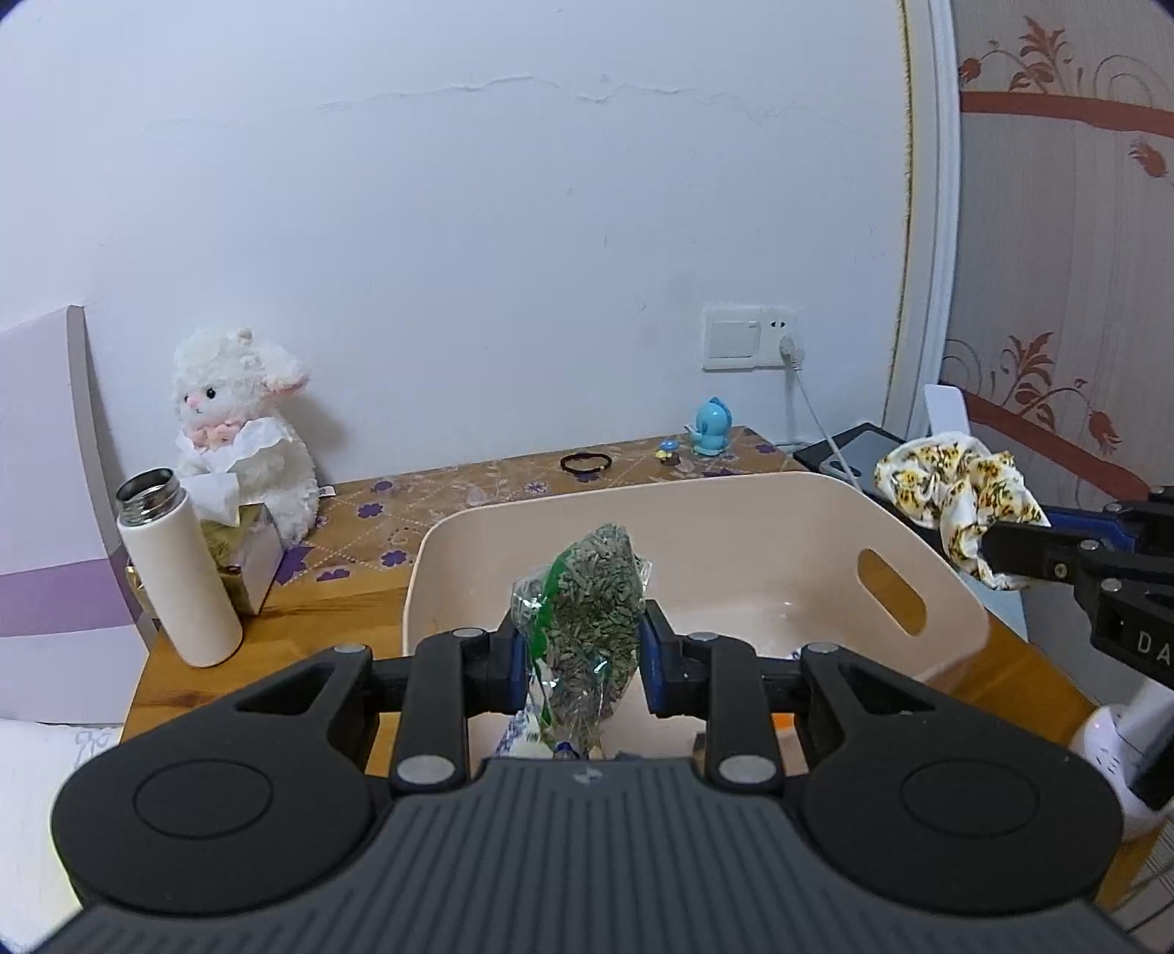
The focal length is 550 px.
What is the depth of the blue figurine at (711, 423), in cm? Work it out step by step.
Physical size ≈ 7.9 cm
Endpoints: (705, 457), (717, 398)
Apparent size = √((717 − 705)² + (457 − 398)²) = 60 px
Depth = focal length × physical size ÷ apparent size = 550 × 7.9 ÷ 60 = 72.4 cm
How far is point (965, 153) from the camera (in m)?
0.637
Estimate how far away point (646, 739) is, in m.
0.322
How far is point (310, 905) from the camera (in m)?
0.035
